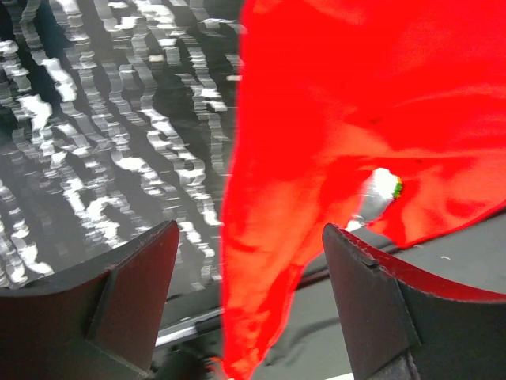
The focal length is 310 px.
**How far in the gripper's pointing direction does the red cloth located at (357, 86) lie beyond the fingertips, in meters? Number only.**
0.184

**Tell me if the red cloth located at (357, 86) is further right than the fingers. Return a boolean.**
True

